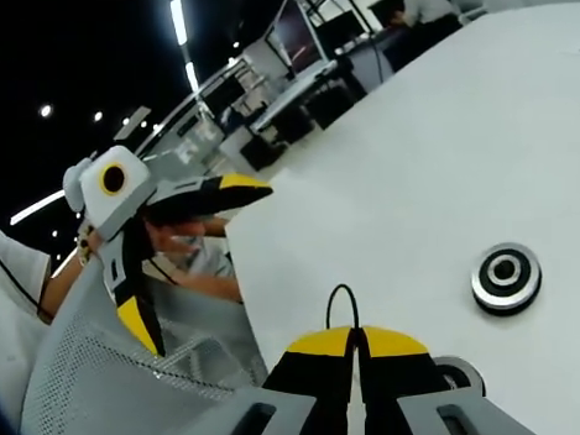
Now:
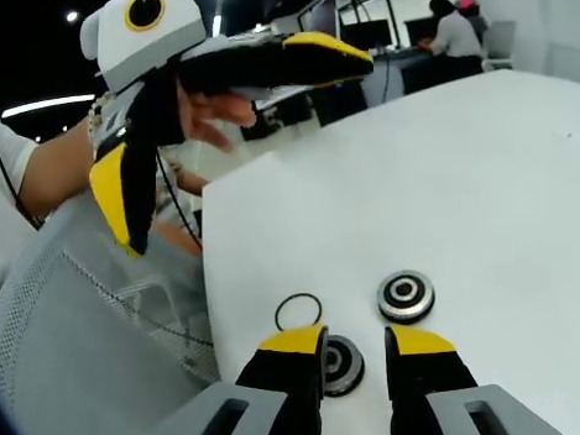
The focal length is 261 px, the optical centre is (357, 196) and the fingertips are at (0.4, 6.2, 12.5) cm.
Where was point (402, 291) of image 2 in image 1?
[502, 272]
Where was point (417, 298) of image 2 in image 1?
[525, 276]
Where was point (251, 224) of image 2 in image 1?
[285, 251]
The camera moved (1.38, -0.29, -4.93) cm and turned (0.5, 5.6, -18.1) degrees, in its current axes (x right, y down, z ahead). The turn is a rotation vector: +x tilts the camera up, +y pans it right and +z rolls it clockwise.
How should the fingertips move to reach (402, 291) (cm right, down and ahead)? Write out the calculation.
Same point in image 1: (502, 272)
Lens distortion: too large to triangulate
Depth ≈ 18.1 cm
Right of the camera ≈ 3.3 cm
Down from the camera ≈ 6.9 cm
From the fingertips = (right, down, depth) - fingertips = (3.3, 6.9, 18.1) - (0.4, 6.2, 12.5) = (2.9, 0.7, 5.6) cm
Would closing now pinch that exact spot? no
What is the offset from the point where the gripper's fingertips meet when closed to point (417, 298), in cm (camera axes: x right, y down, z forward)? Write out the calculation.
Same point in image 1: (525, 276)
Lens distortion: too large to triangulate
Depth ≈ 17.2 cm
Right of the camera ≈ 4.3 cm
Down from the camera ≈ 7.2 cm
From the fingertips = (right, down, depth) - fingertips = (4.3, 7.2, 17.2) - (0.4, 6.2, 12.5) = (3.9, 1.0, 4.7) cm
Would closing now pinch that exact spot? no
